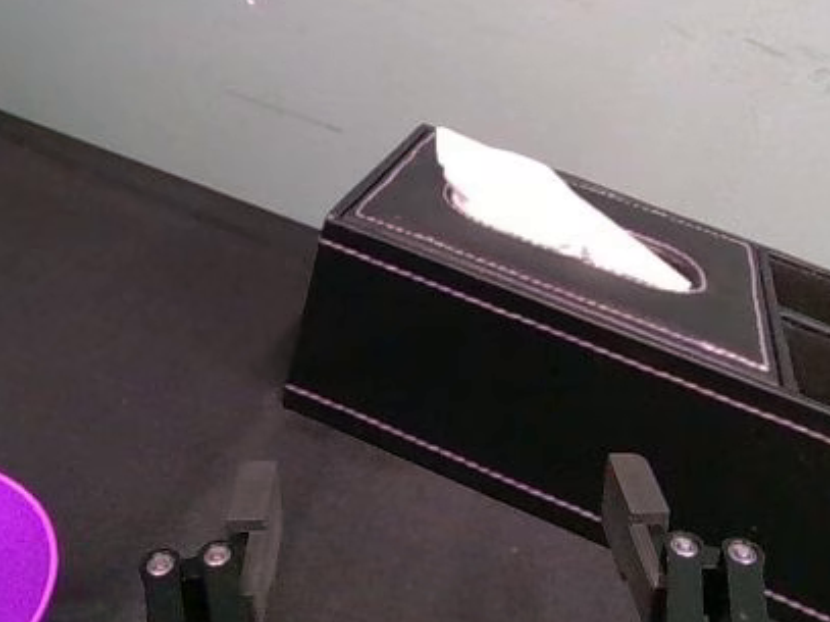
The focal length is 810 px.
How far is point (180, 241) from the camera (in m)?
0.43
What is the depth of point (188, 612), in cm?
14.8
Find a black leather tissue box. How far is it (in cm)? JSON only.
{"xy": [780, 398], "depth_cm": 27.0}
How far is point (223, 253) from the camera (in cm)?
43.5
